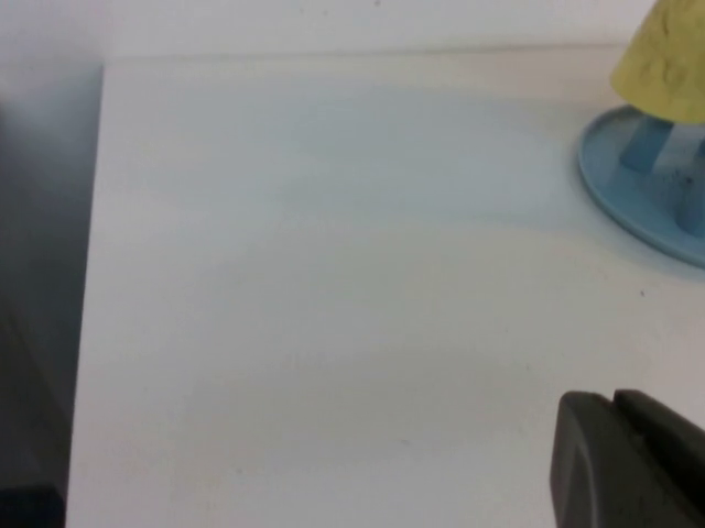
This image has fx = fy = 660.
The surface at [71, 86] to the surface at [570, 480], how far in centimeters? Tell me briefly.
Best guess: 56.7 cm.

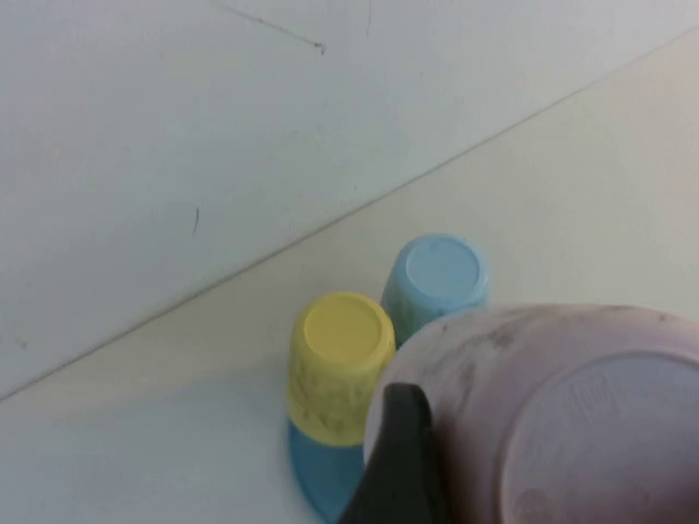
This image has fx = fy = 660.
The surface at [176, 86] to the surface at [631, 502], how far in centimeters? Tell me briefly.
Best guess: 35.4 cm.

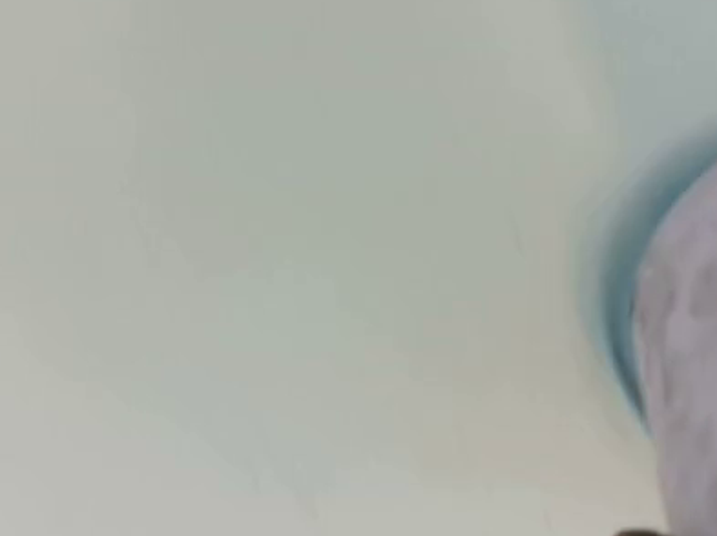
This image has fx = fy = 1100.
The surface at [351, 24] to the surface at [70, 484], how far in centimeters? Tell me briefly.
Best guess: 23.5 cm.

